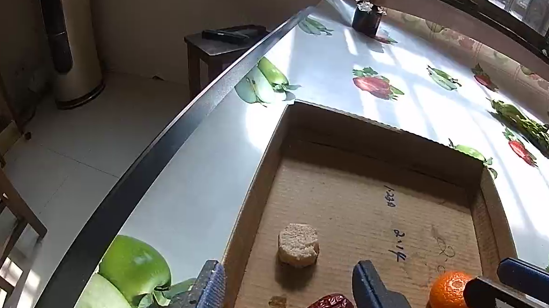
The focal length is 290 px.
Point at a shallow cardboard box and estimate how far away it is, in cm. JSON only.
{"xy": [377, 132], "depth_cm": 24.3}
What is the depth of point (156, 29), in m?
1.290
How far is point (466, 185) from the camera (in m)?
0.253
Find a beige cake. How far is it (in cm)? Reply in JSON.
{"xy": [298, 244], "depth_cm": 17.5}
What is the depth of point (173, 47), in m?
1.372
